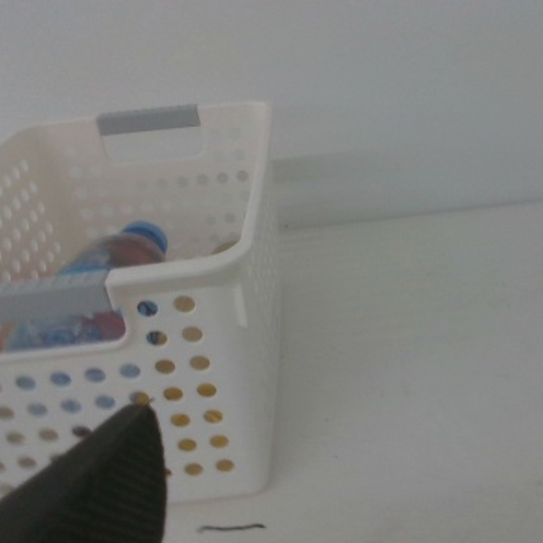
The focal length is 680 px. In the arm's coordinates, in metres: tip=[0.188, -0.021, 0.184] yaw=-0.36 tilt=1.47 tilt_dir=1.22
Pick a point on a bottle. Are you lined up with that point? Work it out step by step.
Bottle: pixel (133, 248)
Where the gripper would land, going straight down: below the picture
Offset right in the picture ~ -0.138 m
Offset up in the picture ~ 0.278 m
Picture right, in the arm's axes = (cos(yaw), sin(yaw)) = (cos(-0.36), sin(-0.36)) = (0.936, -0.352)
Picture up, in the arm's axes = (-sin(yaw), cos(yaw)) = (0.352, 0.936)
Move = offset right * picture right + offset up * picture up = -0.138 * (0.936, -0.352) + 0.278 * (0.352, 0.936) = (-0.031, 0.309) m
New position = tip + move = (0.188, -0.021) + (-0.031, 0.309) = (0.157, 0.288) m
Distance to move = sqrt((-0.031)**2 + 0.309**2) = 0.311 m
Lined up (within 0.02 m)? 0.311 >= 0.02, so no
